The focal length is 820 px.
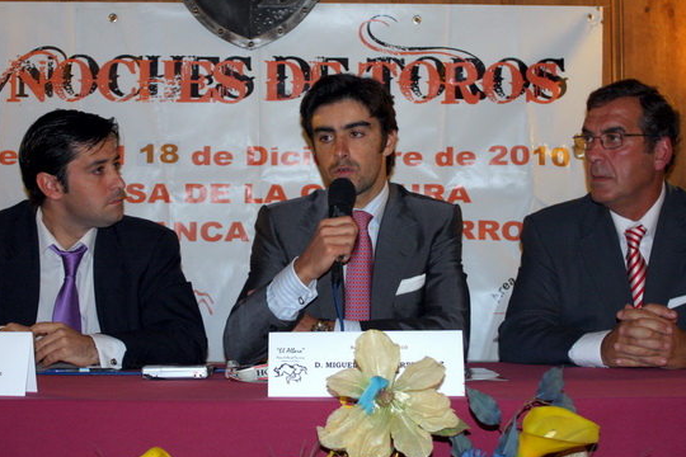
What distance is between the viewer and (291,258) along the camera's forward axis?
247 cm

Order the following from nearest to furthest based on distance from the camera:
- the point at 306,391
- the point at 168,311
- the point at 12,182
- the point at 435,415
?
the point at 435,415, the point at 306,391, the point at 168,311, the point at 12,182

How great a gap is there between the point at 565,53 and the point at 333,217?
1740 mm

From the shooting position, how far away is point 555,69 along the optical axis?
3.27 m

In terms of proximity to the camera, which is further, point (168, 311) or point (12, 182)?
point (12, 182)

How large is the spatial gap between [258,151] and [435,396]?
262 cm

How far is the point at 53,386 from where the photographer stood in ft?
4.92

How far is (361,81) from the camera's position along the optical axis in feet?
8.53

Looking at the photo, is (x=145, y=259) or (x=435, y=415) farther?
(x=145, y=259)

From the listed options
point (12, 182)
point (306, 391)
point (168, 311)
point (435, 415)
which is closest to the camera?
point (435, 415)

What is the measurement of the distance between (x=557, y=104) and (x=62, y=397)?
2465mm

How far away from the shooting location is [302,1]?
3.26 meters

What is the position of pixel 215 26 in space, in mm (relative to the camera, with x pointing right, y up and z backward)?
(-502, 798, -3247)

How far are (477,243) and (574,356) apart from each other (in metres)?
1.22

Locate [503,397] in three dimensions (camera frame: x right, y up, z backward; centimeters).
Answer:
(26, -27, -130)

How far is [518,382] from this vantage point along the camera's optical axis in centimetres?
155

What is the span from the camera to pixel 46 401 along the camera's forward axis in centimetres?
123

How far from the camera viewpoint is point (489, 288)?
3.26 m

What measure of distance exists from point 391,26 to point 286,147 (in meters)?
0.64

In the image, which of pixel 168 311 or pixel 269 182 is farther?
pixel 269 182

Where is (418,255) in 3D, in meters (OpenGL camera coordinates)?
(0.23, -0.08, -2.44)

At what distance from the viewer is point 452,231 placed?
8.22 ft

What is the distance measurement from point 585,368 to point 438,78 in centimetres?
168
